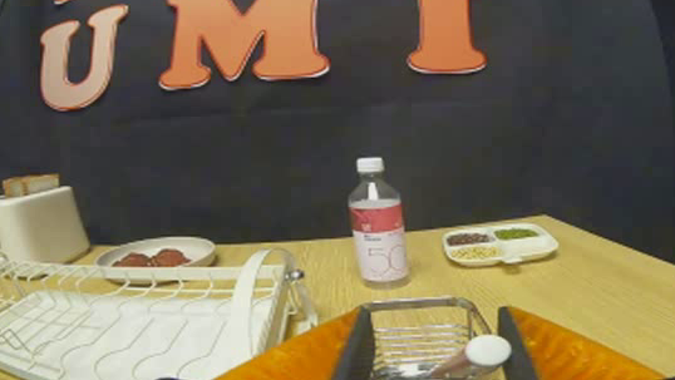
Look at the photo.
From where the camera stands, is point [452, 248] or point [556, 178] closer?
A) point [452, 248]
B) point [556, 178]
A
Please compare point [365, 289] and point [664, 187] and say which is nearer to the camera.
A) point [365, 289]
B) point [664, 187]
A
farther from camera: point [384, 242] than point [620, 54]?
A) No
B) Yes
A
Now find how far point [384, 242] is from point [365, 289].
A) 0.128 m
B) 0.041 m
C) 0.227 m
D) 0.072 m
D
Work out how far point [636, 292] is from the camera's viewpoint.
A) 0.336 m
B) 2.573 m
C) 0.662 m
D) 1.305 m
A
